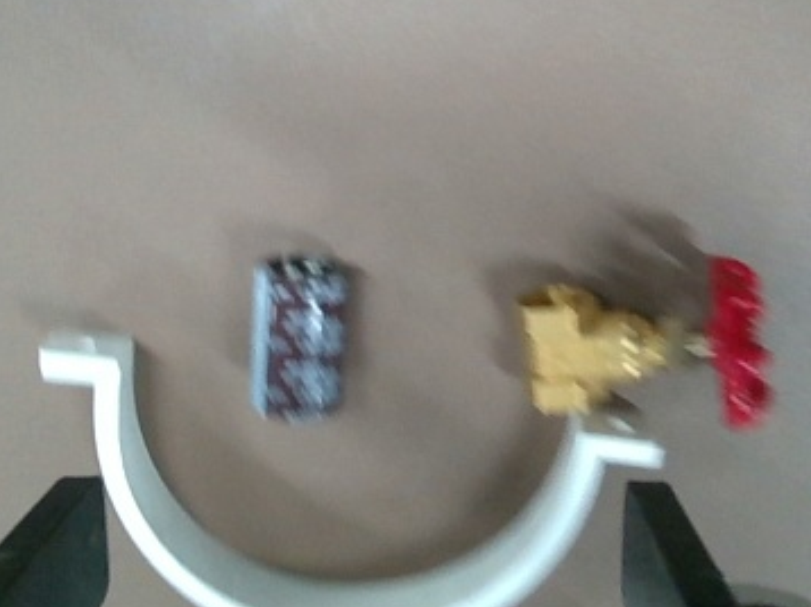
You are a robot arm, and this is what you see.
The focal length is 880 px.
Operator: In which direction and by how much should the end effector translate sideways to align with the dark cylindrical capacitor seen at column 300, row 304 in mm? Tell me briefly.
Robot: Probably 26 millimeters to the left.
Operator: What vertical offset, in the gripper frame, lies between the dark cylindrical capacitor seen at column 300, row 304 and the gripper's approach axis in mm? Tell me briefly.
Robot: Target offset 20 millimeters up.
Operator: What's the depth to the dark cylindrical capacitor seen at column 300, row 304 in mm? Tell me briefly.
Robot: Maybe 265 millimeters.
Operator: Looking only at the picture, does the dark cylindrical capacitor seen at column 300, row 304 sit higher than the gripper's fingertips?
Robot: Yes.
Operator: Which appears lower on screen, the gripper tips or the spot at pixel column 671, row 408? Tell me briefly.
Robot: In the image, the gripper tips appear lower than the spot at pixel column 671, row 408.
